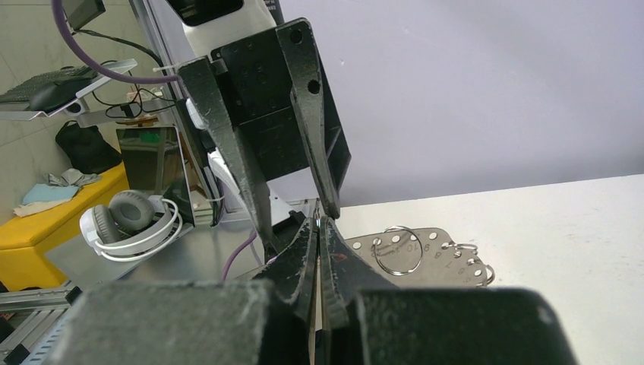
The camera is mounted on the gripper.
[request] Please verify whether the lens is less than 30 centimetres from pixel 210,268.
[reply] No
[request] Tell which is farther away: pixel 388,75 or pixel 64,232.
[reply] Pixel 64,232
[request] dist pixel 15,115 to pixel 437,224 (cm)?
[reply] 75.8 centimetres
[request] please estimate depth for pixel 437,224
Answer in cm.
[reply] 64.5 centimetres
